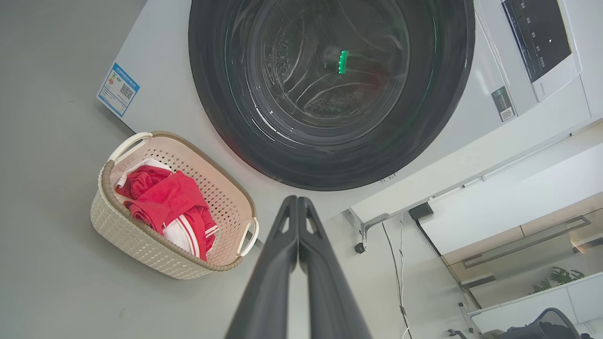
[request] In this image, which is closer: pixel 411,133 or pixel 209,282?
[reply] pixel 411,133
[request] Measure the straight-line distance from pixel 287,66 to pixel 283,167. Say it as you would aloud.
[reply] twenty centimetres
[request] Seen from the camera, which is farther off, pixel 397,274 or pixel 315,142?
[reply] pixel 397,274
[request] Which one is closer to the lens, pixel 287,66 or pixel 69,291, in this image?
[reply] pixel 69,291
